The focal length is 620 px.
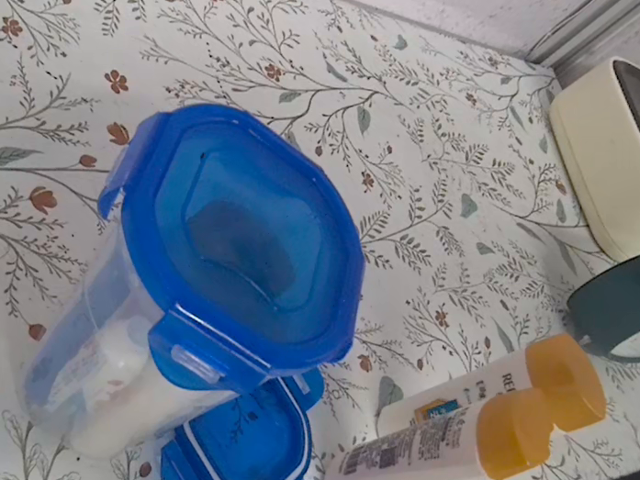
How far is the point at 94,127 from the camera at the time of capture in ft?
1.157

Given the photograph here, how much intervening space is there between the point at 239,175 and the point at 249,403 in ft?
0.522

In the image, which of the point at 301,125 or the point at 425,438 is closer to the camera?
the point at 425,438

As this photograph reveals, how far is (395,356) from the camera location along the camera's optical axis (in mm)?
429

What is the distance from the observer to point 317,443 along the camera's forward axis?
1.162 feet

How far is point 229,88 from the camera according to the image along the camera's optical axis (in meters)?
0.447

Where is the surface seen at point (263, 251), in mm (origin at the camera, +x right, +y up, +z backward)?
(-20, -4, -210)

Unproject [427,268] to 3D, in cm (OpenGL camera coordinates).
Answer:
(7.4, -2.3, -49.8)

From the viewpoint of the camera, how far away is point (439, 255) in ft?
1.692

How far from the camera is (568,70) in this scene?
869mm

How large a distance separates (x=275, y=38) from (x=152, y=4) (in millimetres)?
108

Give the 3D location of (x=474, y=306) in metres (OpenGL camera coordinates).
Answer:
(0.110, -0.050, -0.512)

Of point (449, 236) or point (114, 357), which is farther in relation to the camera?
point (449, 236)

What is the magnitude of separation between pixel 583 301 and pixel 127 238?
0.497 meters

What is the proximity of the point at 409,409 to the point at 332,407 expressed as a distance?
44mm

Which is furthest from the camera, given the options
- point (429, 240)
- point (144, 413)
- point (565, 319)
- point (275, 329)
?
point (565, 319)

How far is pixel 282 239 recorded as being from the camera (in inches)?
8.44

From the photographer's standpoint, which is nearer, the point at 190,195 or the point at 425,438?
the point at 190,195

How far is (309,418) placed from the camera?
0.359 m

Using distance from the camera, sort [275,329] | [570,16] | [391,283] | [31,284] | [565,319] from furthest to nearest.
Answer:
1. [570,16]
2. [565,319]
3. [391,283]
4. [31,284]
5. [275,329]

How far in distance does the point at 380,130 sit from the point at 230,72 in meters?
0.143

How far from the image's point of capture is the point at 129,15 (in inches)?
16.36

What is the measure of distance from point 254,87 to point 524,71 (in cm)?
42.2
